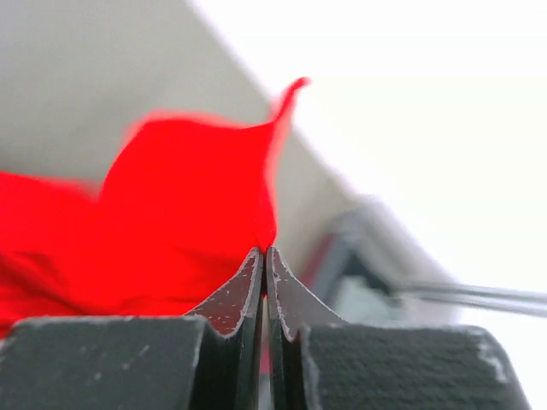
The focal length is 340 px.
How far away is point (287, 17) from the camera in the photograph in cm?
40.5

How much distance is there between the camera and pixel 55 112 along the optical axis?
0.37 m

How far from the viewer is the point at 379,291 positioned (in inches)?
23.58

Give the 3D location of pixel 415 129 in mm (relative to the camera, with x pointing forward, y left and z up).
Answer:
(431, -184, 102)

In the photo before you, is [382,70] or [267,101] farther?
[267,101]

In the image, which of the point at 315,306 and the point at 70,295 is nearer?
the point at 315,306

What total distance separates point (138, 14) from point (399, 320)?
2.227 feet

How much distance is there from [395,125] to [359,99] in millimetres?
58

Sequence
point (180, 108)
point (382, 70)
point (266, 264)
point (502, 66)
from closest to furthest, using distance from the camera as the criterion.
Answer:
1. point (266, 264)
2. point (502, 66)
3. point (382, 70)
4. point (180, 108)

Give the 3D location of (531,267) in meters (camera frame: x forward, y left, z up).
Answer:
(0.505, -0.394, -0.091)

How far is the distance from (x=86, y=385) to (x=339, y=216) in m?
0.57

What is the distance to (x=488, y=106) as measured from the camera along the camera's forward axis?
0.36 meters

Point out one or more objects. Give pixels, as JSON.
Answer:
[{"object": "red t-shirt", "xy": [172, 222]}]

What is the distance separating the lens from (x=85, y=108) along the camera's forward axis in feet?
1.27

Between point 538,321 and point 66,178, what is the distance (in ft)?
2.25

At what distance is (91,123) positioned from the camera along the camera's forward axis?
1.273 ft

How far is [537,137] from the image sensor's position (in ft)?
1.18

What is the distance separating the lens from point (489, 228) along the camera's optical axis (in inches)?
19.35
